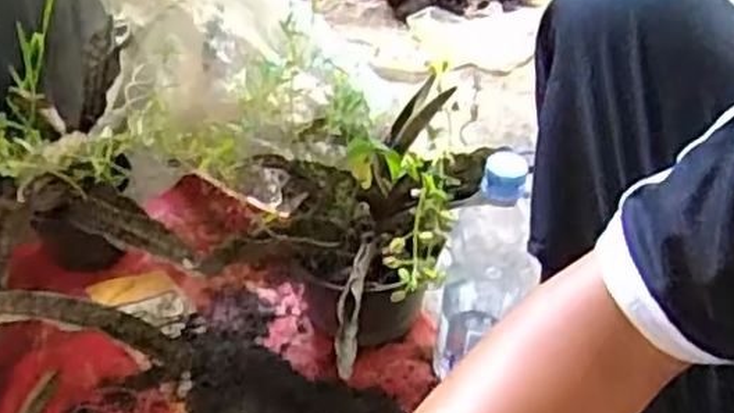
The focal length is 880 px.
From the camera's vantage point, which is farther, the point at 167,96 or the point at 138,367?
the point at 167,96

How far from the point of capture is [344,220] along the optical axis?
79.0 centimetres

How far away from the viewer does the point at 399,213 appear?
79.5 cm

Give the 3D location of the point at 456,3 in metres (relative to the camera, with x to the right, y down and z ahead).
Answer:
(0.131, -0.295, 1.289)

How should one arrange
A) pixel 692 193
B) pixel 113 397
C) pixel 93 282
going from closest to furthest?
pixel 692 193
pixel 113 397
pixel 93 282

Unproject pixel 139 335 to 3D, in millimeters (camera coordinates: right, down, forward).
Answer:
(-201, 114, 780)

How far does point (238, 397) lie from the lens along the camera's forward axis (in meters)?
0.787

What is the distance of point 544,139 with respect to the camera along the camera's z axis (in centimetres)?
55.1

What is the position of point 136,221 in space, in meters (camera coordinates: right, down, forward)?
(-0.213, 0.014, 0.817)

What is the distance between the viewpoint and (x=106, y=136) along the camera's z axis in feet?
2.754

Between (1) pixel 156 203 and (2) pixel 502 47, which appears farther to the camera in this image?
(2) pixel 502 47

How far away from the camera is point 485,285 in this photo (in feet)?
2.572

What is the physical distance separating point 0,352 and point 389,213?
1.312ft

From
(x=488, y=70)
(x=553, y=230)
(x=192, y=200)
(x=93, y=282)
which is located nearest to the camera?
(x=553, y=230)

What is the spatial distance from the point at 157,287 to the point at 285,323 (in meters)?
0.142

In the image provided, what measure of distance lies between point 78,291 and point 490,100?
0.570 metres

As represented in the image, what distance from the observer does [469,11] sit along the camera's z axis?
1.283 meters

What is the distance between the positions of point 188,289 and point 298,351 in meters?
0.138

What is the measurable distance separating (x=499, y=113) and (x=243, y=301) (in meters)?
0.439

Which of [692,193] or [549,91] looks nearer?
[692,193]

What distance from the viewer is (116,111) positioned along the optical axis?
89.0 cm

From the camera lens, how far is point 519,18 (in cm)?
128.6

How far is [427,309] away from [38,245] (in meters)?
0.381
